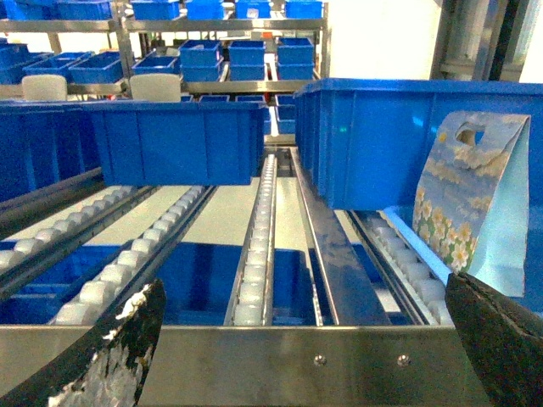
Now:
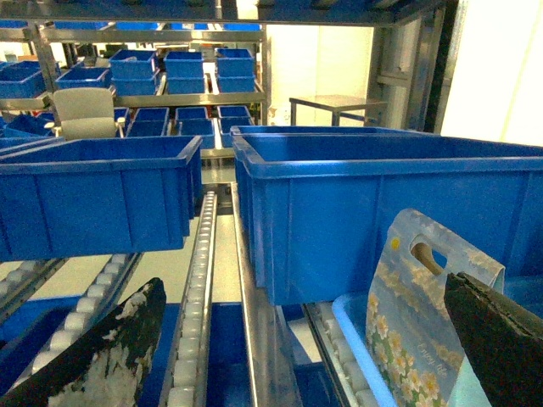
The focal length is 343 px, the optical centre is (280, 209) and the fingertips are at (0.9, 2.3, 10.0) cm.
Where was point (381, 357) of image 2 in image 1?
[424, 236]
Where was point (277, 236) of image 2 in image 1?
[340, 144]
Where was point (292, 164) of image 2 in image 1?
[356, 79]
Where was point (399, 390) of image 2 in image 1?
[438, 253]
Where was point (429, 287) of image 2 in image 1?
[469, 156]
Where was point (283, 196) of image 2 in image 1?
[347, 108]
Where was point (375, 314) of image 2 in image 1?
[421, 202]
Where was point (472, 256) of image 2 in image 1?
[505, 119]
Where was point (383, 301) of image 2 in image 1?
[429, 189]
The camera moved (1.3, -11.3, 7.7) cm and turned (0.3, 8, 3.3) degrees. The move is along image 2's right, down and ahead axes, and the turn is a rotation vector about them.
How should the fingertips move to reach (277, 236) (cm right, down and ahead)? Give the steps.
Match in image 1: (340, 144)
Lens distortion: small
Corrected for the turn = (340, 144) rotated by (-0.3, -8, -3.3) degrees = (288, 145)
Shift in y = 145 - 236 = -91 px
Pixels from centre = 145 - 209 = -64 px
Depth = (focal length × move down - pixels from centre × move ahead) / shift = (343 × (-11.3) - (-64) × 7.7) / (-91) = (-3875.9 - (-492.8)) / (-91) = -3383.1 / (-91) = 37.2 cm
Right of the camera = (x - centre x) × depth / focal length = (277 - 280) × 37.2 / 343 = -0.3 cm
Down from the camera = (y - centre y) × depth / focal length = (236 - 209) × 37.2 / 343 = 2.9 cm
From the fingertips = (right, down, depth) - fingertips = (-0.3, 2.9, 37.2) - (0.9, 2.3, 10.0) = (-1.2, 0.6, 27.2) cm
Between the fingers? no
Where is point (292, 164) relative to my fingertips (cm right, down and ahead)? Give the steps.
Match in image 1: (356, 79)
Lens distortion: small
Corrected for the turn = (356, 79) rotated by (-0.3, -8, -3.3) degrees = (300, 81)
Shift in y = 81 - 164 = -83 px
Pixels from centre = 81 - 209 = -128 px
Depth = (focal length × move down - pixels from centre × move ahead) / shift = (343 × (-11.3) - (-128) × 7.7) / (-83) = (-3875.9 - (-985.6)) / (-83) = -2890.3 / (-83) = 34.8 cm
Right of the camera = (x - centre x) × depth / focal length = (292 - 280) × 34.8 / 343 = 1.2 cm
Down from the camera = (y - centre y) × depth / focal length = (164 - 209) × 34.8 / 343 = -4.6 cm
From the fingertips = (right, down, depth) - fingertips = (1.2, -4.6, 34.8) - (0.9, 2.3, 10.0) = (0.3, -6.9, 24.8) cm
Between the fingers? no
